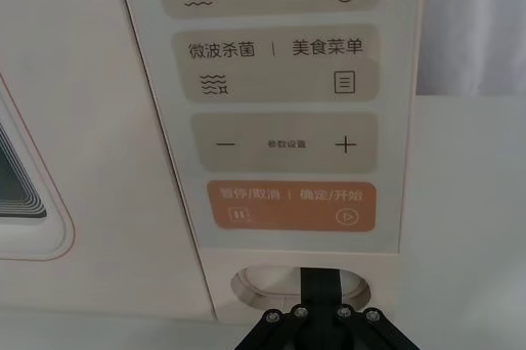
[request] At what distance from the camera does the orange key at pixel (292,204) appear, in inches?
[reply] Roughly 5.6 in
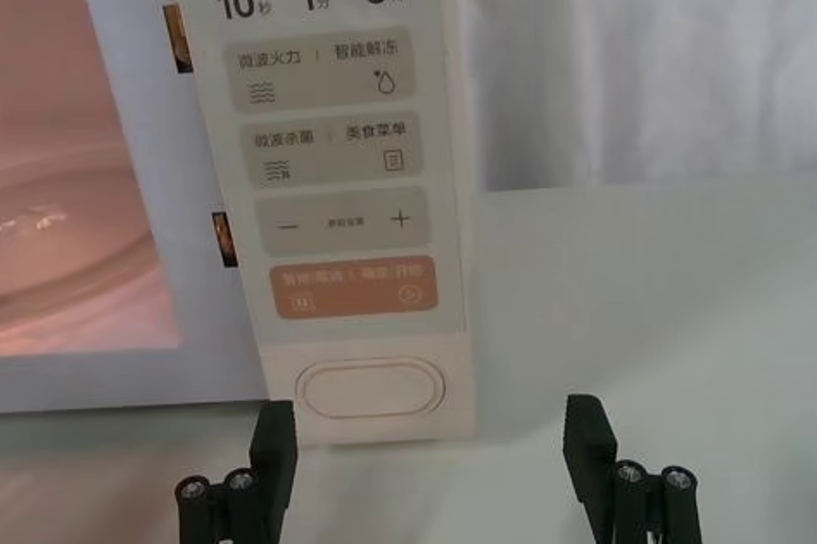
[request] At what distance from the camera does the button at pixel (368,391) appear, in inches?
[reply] Roughly 10.4 in
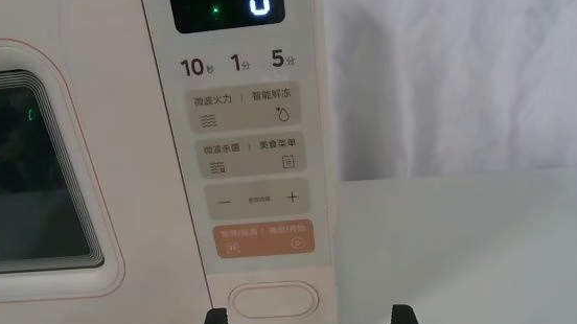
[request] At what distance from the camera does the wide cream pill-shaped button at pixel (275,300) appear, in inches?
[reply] Roughly 10.4 in
